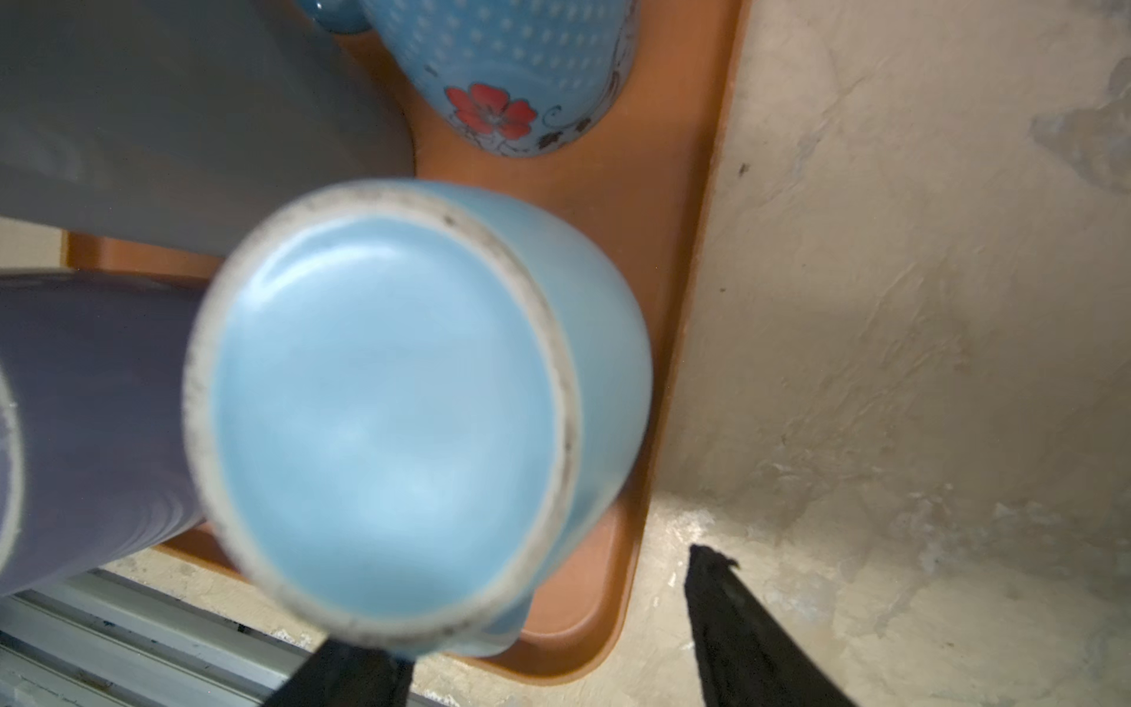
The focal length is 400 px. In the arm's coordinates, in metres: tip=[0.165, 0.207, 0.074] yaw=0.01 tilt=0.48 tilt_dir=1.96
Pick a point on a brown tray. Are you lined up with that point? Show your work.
Brown tray: pixel (622, 182)
Spot straight below the gripper: (585, 482)
Gap right in the picture: about 0.014 m
Gap up in the picture: about 0.106 m
Picture right, in the arm's axes = (cos(yaw), sin(yaw)) = (cos(0.01), sin(0.01)) = (1.000, 0.010)
Picture up, in the arm's axes = (-sin(yaw), cos(yaw)) = (-0.010, 1.000)
Move = gap right * picture right + gap up * picture up = 0.014 * (1.000, 0.010) + 0.106 * (-0.010, 1.000) = (0.013, 0.106) m
New position = tip + move = (0.165, 0.207) + (0.013, 0.106) = (0.178, 0.313) m
Length of the move = sqrt(0.013^2 + 0.106^2) = 0.107 m
Lined up (within 0.02 m)? 0.107 >= 0.02, so no
